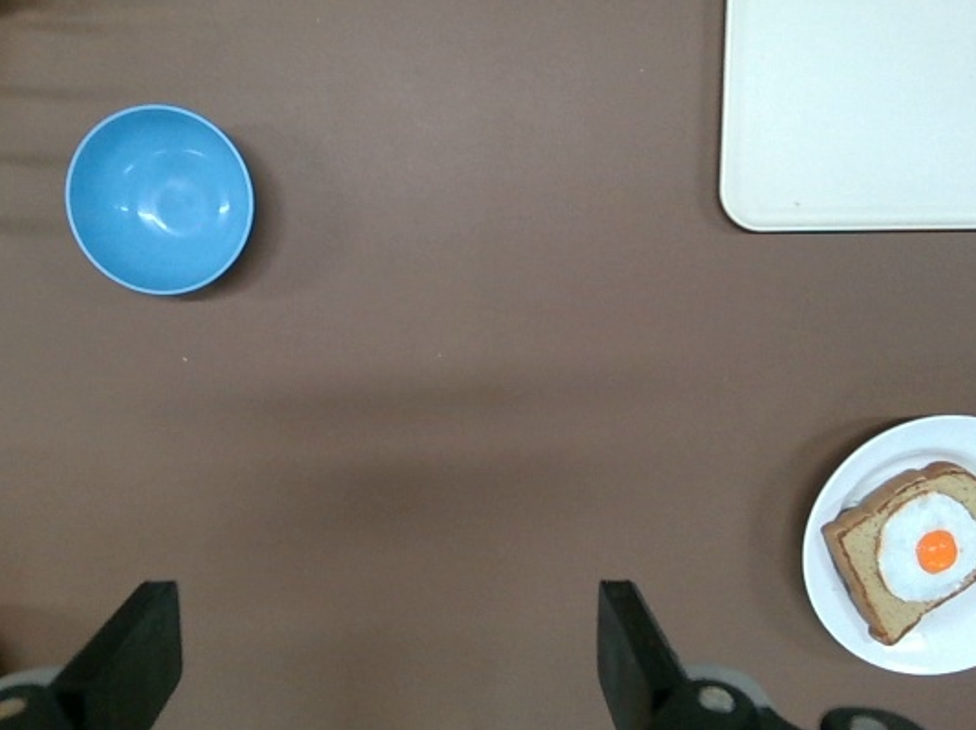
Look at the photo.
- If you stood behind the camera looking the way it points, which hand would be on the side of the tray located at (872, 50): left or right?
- right
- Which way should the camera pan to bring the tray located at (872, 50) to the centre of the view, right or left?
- right
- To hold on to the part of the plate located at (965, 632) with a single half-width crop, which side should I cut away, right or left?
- left
